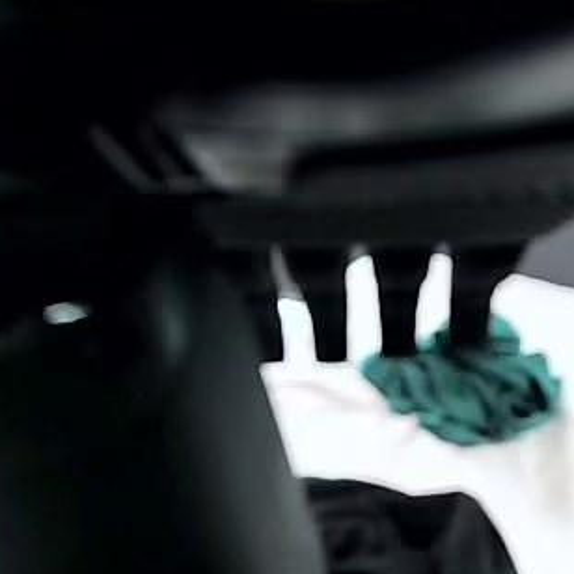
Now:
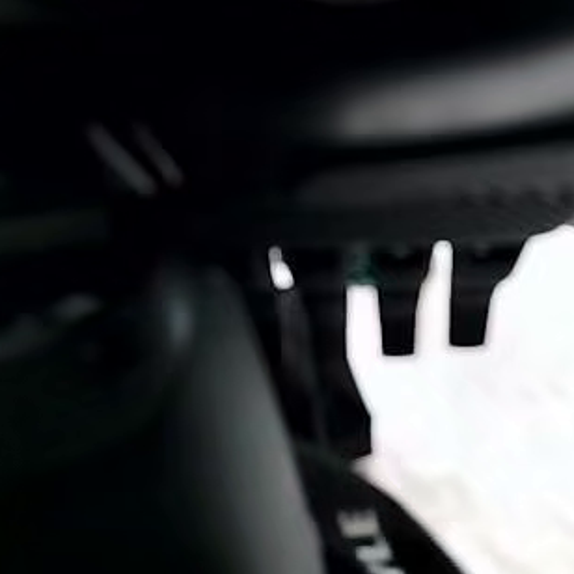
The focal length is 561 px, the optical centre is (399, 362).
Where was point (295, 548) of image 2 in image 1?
on the gripper
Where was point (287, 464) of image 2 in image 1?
on the gripper
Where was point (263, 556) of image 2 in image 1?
on the gripper
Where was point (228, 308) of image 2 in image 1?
on the gripper
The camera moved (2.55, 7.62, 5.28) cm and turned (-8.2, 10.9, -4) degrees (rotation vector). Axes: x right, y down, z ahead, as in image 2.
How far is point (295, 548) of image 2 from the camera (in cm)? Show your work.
In image 1: it moves with the camera, so can't triangulate
Depth ≈ 7.5 cm
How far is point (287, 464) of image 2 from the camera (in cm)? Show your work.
In image 1: it moves with the camera, so can't triangulate
Depth ≈ 7.5 cm
